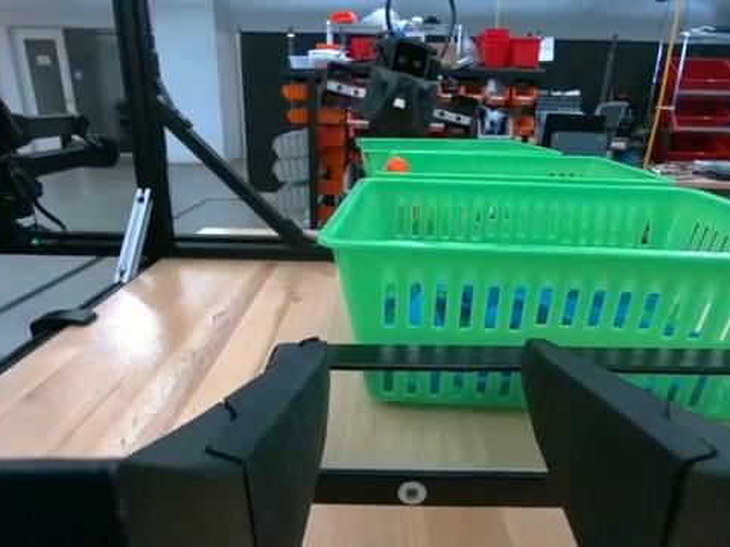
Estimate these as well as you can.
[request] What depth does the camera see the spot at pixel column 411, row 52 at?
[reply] 560 millimeters
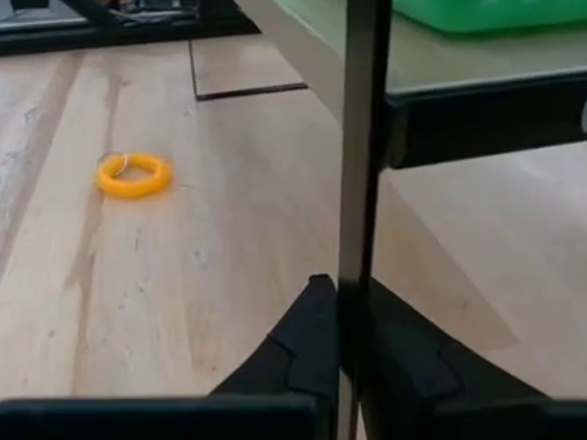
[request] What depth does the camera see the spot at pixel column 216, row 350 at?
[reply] 215 millimeters
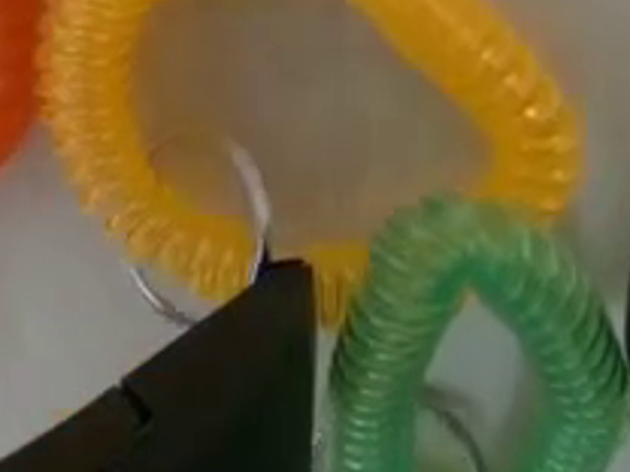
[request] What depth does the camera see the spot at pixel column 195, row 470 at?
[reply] 64 millimeters
